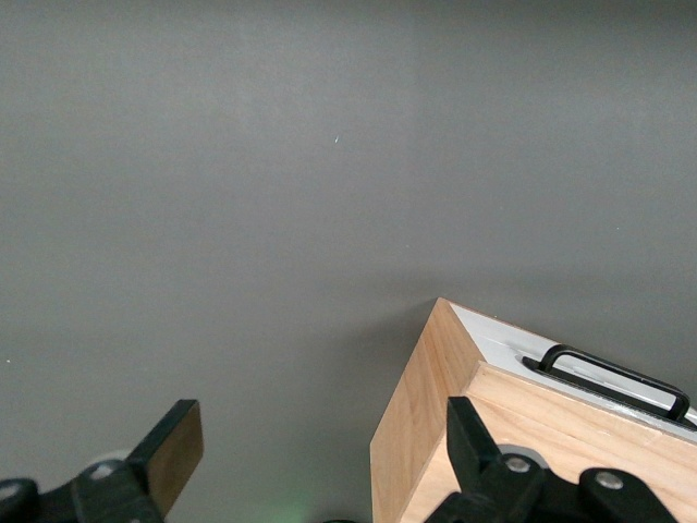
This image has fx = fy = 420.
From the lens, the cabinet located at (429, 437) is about 428 mm away.
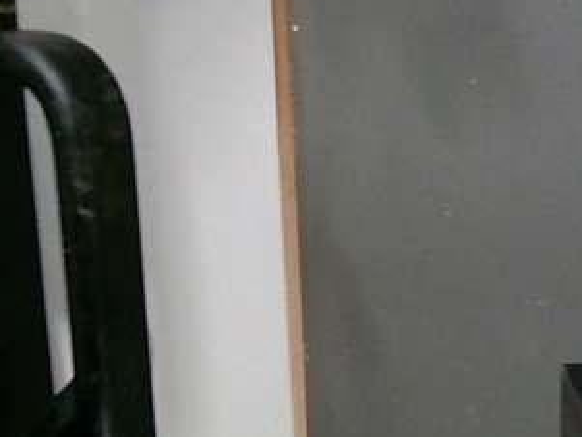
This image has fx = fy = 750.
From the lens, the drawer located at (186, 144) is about 220 mm away.
